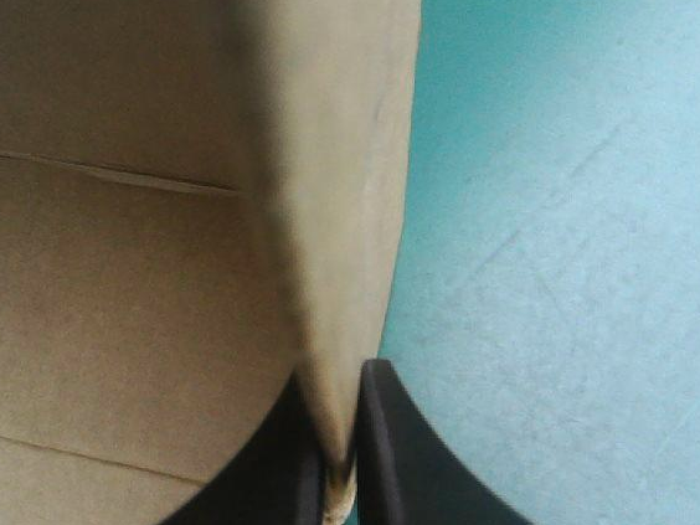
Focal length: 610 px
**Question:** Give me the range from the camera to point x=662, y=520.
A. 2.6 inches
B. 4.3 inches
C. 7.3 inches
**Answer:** C

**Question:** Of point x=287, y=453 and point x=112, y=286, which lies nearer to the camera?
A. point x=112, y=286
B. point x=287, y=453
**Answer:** B

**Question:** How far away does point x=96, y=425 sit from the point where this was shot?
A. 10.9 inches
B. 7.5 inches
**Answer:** B

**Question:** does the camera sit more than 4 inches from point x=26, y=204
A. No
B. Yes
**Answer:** B

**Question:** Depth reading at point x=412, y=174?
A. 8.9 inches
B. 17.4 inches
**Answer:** A

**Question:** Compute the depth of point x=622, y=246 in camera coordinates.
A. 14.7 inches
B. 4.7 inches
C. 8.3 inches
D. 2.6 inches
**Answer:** C

